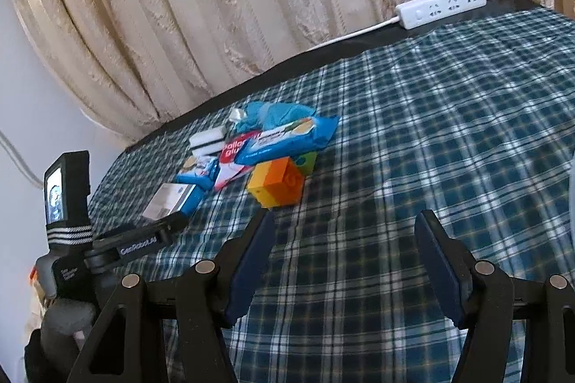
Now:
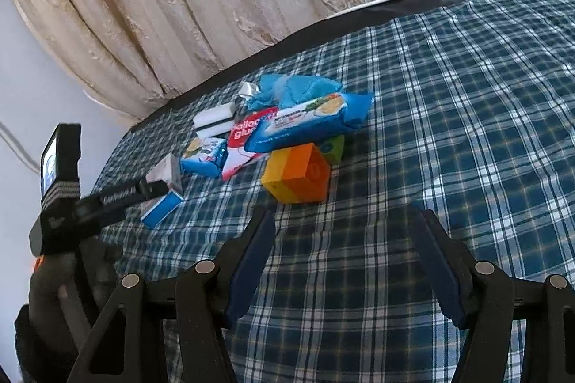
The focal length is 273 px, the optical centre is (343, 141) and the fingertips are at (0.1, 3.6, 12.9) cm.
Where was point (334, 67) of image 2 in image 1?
[311, 95]
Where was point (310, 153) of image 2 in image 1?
[286, 164]
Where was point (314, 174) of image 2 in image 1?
[290, 182]
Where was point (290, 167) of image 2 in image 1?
[270, 175]
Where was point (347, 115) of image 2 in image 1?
[315, 134]
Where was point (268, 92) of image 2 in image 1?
[254, 117]
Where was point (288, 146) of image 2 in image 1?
[269, 159]
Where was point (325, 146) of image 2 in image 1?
[299, 160]
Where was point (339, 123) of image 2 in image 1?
[310, 141]
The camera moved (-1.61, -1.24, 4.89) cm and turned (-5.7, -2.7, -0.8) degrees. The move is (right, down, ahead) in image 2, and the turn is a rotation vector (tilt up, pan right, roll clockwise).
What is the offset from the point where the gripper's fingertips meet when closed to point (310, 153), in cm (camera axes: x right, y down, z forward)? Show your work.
Match in image 1: (286, 164)
Lens distortion: small
With the camera's turn undone = (286, 164) rotated by (5.7, 2.7, 0.8) degrees = (299, 136)
Parallax in y = 136 − 153 = -17 px
Pixels from centre = 136 − 141 = -5 px
Depth = (focal length × move down − pixels from centre × move ahead) ÷ parallax = (273 × (-1.24) − (-5) × 4.89) ÷ (-17) = (-338.52 − (-24.45)) ÷ (-17) = -314.07 ÷ (-17) = 18.5 cm
Right of the camera = (x − centre x) × depth ÷ focal length = (310 − 343) × 18.5 ÷ 273 = -2.2 cm
Down from the camera = (y − centre y) × depth ÷ focal length = (153 − 141) × 18.5 ÷ 273 = 0.8 cm
From the fingertips = (right, down, depth) − fingertips = (-2.2, 0.8, 18.5) − (0.1, 3.6, 12.9) = (-2.3, -2.8, 5.6) cm
Would closing now pinch that exact spot? no
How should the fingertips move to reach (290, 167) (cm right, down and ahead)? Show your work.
Match in image 1: (270, 175)
Lens distortion: small
With the camera's turn undone = (270, 175) rotated by (5.7, 2.7, 0.8) degrees = (284, 147)
Parallax in y = 147 − 167 = -20 px
Pixels from centre = 147 − 141 = 6 px
Depth = (focal length × move down − pixels from centre × move ahead) ÷ parallax = (273 × (-1.24) − 6 × 4.89) ÷ (-20) = (-338.52 − 29.34) ÷ (-20) = -367.86 ÷ (-20) = 18.4 cm
Right of the camera = (x − centre x) × depth ÷ focal length = (290 − 343) × 18.4 ÷ 273 = -3.6 cm
Down from the camera = (y − centre y) × depth ÷ focal length = (167 − 141) × 18.4 ÷ 273 = 1.8 cm
From the fingertips = (right, down, depth) − fingertips = (-3.6, 1.8, 18.4) − (0.1, 3.6, 12.9) = (-3.7, -1.8, 5.5) cm
Would closing now pinch that exact spot? no
